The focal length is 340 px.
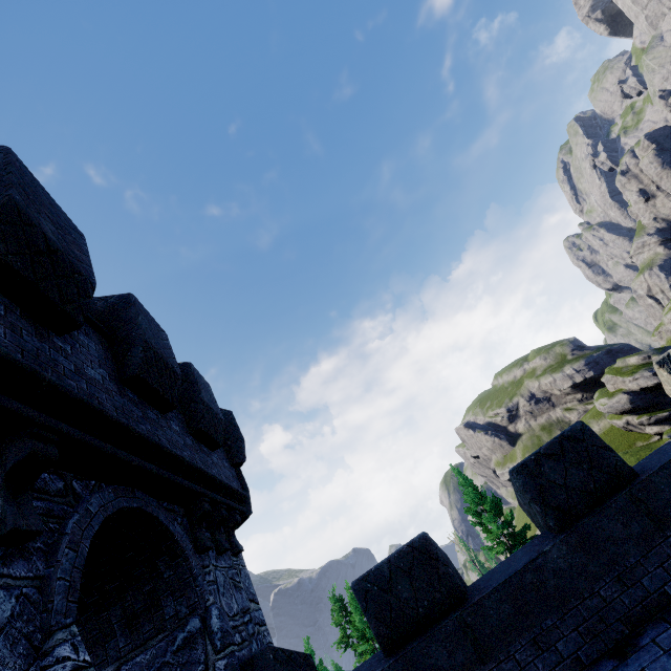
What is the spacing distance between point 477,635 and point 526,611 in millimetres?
671

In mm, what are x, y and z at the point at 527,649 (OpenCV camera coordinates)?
(2272, 3709, 3963)

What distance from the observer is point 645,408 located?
1778 inches

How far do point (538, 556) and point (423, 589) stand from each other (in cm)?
159

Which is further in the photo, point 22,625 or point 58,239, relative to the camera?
point 58,239

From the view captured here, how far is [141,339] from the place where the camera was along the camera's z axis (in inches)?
212

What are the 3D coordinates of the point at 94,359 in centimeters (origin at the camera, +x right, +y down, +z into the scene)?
(-327, 32, 457)

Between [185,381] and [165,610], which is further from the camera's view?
[185,381]

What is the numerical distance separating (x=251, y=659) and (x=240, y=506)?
3766mm

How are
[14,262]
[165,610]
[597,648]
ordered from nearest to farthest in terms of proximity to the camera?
1. [14,262]
2. [597,648]
3. [165,610]

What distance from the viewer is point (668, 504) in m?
4.18

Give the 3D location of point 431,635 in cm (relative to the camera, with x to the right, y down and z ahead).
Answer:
(121, 378, 423)

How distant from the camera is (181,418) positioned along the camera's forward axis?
7.07 m

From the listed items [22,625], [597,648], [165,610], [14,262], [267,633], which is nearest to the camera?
[22,625]

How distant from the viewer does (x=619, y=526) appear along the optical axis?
4.21 metres

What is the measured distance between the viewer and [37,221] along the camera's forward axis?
358cm

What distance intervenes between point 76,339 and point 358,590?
5195 millimetres

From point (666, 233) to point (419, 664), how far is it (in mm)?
111536

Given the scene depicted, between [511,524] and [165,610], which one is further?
[511,524]

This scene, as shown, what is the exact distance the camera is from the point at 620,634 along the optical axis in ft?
12.5

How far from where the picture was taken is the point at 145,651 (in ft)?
15.9

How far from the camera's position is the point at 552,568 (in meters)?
4.21

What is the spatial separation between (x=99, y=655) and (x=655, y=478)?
804 cm
